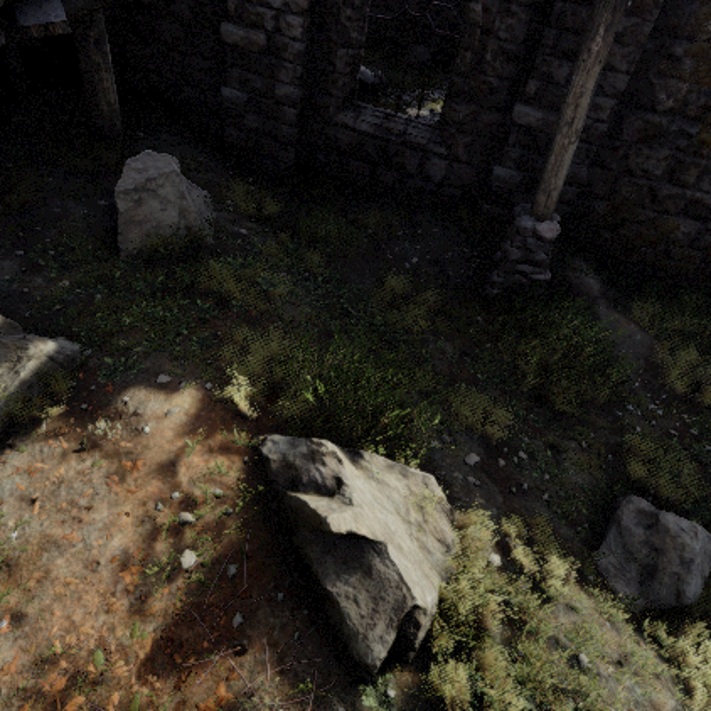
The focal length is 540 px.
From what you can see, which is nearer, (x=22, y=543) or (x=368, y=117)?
(x=22, y=543)

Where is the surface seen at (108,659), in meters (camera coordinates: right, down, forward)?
(-1.54, 1.88, 3.47)

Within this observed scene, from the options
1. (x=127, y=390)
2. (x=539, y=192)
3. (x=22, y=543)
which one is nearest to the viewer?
(x=22, y=543)

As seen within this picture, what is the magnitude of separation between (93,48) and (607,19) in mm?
6559

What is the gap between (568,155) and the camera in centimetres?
654

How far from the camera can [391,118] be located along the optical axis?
29.1 ft

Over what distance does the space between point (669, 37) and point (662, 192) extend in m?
2.24

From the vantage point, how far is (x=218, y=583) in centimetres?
388

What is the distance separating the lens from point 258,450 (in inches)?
181

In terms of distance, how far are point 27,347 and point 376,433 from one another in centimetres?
315

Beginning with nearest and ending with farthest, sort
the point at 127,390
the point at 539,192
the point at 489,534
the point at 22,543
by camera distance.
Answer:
the point at 22,543
the point at 489,534
the point at 127,390
the point at 539,192

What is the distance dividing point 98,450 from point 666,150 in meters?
8.58

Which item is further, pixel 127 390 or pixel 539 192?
pixel 539 192

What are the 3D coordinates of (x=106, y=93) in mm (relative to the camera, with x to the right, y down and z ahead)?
(-3658, -3868, 7612)

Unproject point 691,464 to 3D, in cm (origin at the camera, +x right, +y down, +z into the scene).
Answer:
(388, 123, 641)

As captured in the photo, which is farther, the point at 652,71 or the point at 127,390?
the point at 652,71

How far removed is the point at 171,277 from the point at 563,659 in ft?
16.3

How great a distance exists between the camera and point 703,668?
434 cm

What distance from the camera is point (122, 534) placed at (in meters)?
4.00

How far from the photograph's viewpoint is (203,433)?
15.0 feet

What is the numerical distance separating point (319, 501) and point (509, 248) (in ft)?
16.2

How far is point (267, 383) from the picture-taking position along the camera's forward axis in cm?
521

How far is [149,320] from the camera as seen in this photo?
5.31 metres
